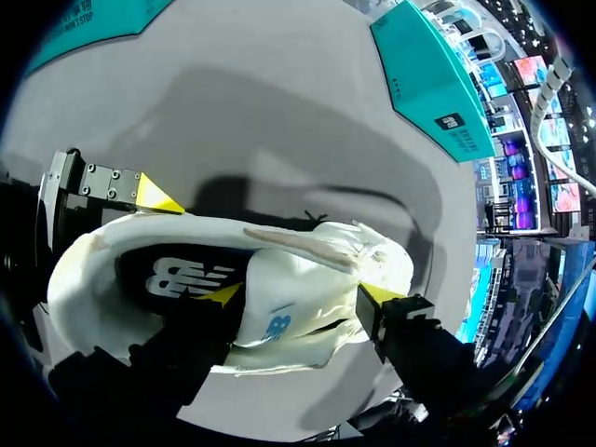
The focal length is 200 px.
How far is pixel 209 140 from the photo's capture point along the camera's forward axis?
0.153m

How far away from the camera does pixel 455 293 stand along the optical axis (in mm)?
424

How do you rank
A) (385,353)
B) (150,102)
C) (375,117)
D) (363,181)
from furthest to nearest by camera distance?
(375,117), (363,181), (150,102), (385,353)

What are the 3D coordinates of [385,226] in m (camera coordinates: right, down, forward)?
(0.112, 0.016, 0.252)

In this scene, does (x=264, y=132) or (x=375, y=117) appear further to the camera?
(x=375, y=117)

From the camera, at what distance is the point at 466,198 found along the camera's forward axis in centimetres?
46.9

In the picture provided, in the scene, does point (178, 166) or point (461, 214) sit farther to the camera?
point (461, 214)

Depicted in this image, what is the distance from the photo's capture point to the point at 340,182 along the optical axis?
21.8 cm

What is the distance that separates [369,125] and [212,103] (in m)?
0.205

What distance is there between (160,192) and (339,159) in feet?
0.601

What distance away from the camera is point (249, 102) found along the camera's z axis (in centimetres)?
17.0

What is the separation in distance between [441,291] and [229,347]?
48.2 centimetres

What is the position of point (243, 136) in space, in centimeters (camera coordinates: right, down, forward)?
(-5.4, -7.3, 16.8)

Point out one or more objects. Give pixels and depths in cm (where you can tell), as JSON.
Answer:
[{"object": "dark insole", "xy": [177, 275], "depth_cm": 10.3}, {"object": "tongue", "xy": [289, 278]}]

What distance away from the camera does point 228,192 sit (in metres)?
0.162

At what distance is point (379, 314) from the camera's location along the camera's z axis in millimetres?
79

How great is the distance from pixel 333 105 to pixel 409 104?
0.500ft

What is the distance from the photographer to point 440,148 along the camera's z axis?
0.375 m
